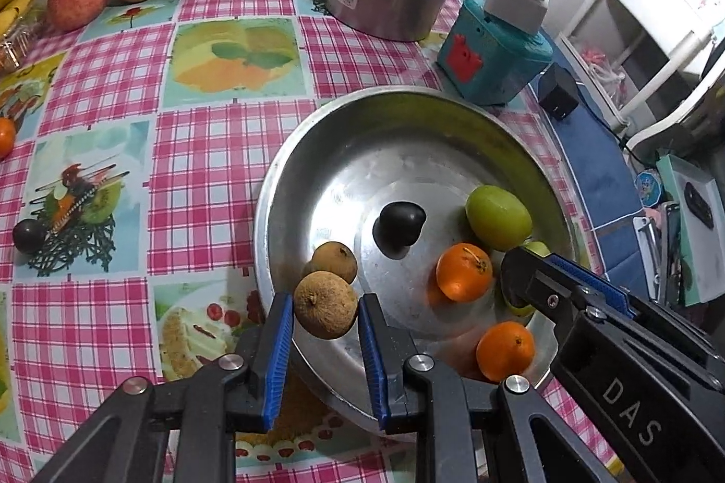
If you cut the photo in half but wanted to keep the teal box located at (494, 59), which half would you keep, left or right?
[A] right
[B] left
A
From the point of view of a person staring straight into this camera, is the teal box located at (494, 59) toward their left or right?
[A] right
[B] left
B
